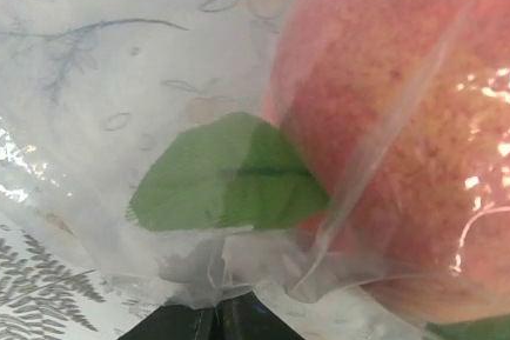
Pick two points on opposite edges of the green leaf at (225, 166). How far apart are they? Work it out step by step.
True span ≈ 3.3 cm
Opposite edges: (225, 117), (227, 226)
Span in the image = √((227 - 225)² + (226 - 117)²) = 109 px
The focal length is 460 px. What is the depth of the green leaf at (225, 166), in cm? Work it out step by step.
Distance from the camera = focal length · true span / span in the image = 460 · 3.3 / 109 = 13.9 cm
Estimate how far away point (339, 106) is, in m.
0.12
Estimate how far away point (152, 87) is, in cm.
14.2
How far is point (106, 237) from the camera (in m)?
0.18
